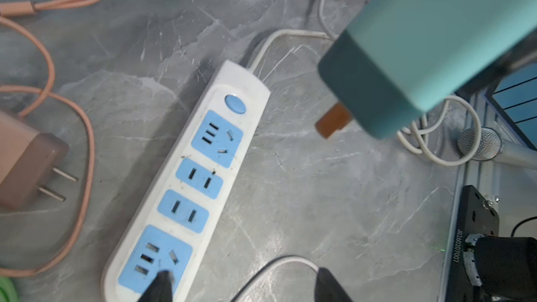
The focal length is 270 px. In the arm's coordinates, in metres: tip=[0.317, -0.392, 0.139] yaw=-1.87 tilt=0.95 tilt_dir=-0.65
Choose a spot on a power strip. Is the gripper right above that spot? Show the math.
Power strip: at (167, 238)
Going straight down, the gripper lands at: (182, 269)
Offset right in the picture ≈ -0.012 m
Offset up in the picture ≈ 0.017 m
Picture right, in the arm's axes = (cos(yaw), sin(yaw)) = (cos(-1.87), sin(-1.87)) = (-0.295, -0.956)
Picture up, in the arm's axes = (-sin(yaw), cos(yaw)) = (0.956, -0.295)
Move = offset right · picture right + offset up · picture up = -0.012 · (-0.295, -0.956) + 0.017 · (0.956, -0.295) = (0.020, 0.006) m
New position = tip + move = (0.317, -0.392) + (0.020, 0.006) = (0.337, -0.386) m
Length of the move = √(0.020² + 0.006²) = 0.021 m
Lined up (within 0.02 m)? 0.021 ≥ 0.02, so no
